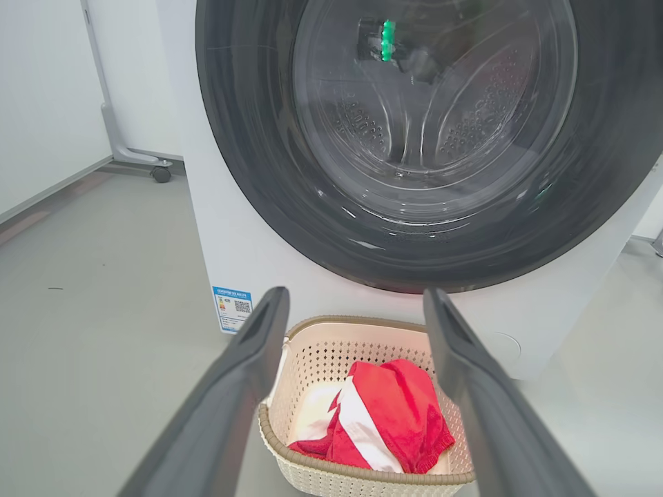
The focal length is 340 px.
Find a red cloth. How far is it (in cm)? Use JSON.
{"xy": [387, 435], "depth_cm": 39.3}
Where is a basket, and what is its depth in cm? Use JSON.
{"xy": [332, 340], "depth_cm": 52.2}
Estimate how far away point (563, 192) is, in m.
0.357
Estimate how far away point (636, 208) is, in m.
0.383
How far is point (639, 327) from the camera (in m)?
0.766
